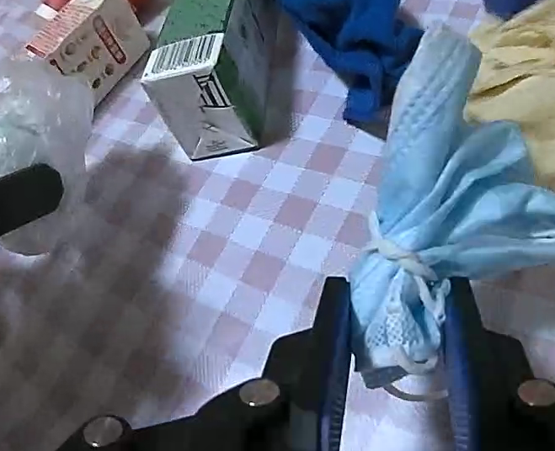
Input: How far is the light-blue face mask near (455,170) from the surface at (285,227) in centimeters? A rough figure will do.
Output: approximately 11 centimetres
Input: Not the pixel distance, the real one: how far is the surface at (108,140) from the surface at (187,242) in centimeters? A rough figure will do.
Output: approximately 10 centimetres
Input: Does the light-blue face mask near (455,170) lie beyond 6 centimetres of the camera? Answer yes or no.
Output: yes
